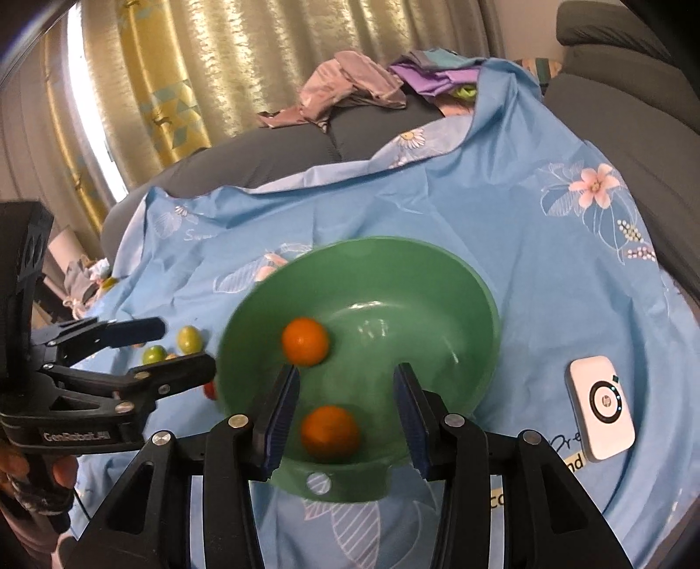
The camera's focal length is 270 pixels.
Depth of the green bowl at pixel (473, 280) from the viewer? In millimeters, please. 179 millimeters.
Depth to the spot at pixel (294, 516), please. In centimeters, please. 14.7 centimeters.
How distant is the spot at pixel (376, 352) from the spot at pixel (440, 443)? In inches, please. 6.8 inches.
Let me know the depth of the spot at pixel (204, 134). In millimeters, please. 828 millimeters.
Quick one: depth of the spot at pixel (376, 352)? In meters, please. 0.243 meters.
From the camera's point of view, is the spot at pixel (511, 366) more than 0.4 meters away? No.
